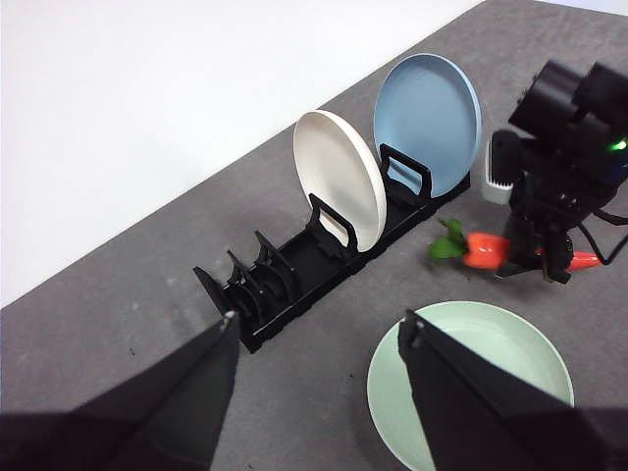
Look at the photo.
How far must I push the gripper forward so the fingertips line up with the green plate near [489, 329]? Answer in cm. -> The green plate near [489, 329] lies ahead of the gripper tips, along the gripper axis, by 32 centimetres.
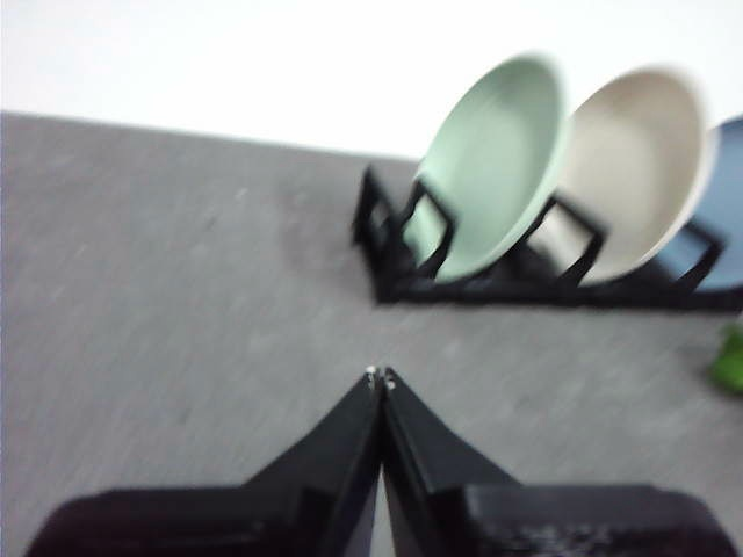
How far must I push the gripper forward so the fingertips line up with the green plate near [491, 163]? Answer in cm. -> The green plate near [491, 163] lies ahead of the gripper tips, along the gripper axis, by 38 centimetres.
